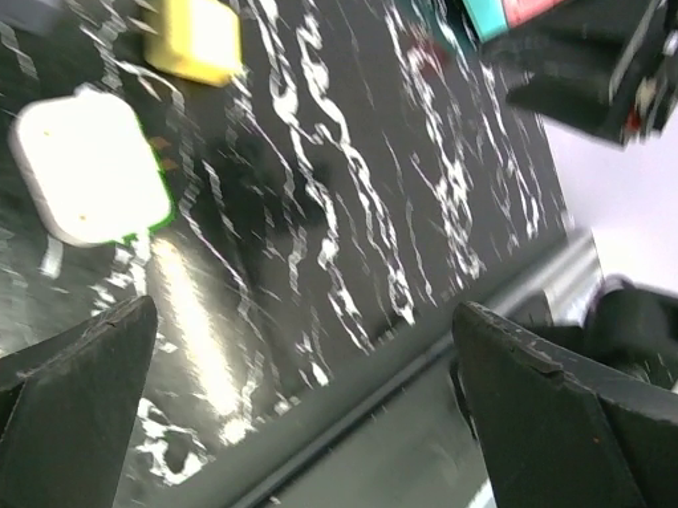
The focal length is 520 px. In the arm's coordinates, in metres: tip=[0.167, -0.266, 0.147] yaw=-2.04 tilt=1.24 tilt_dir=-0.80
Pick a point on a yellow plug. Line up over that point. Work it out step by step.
Yellow plug: at (195, 43)
Going straight down, the gripper lands at: (110, 337)
Error right in the image ≈ 0.018 m
Error up in the image ≈ 0.155 m
Image right, in the arm's axes = (cos(yaw), sin(yaw)) = (cos(-2.04), sin(-2.04)) = (-0.452, -0.892)
Image up, in the arm's axes = (-sin(yaw), cos(yaw)) = (0.892, -0.452)
Move = error right · image right + error up · image up = 0.018 · (-0.452, -0.892) + 0.155 · (0.892, -0.452) = (0.130, -0.086) m
Goal = tip + move = (0.167, -0.266) + (0.130, -0.086) = (0.297, -0.352) m
Length of the move = √(0.130² + (-0.086)²) = 0.156 m
Lined up to begin with (within 0.02 m)? 0.156 ≥ 0.02, so no
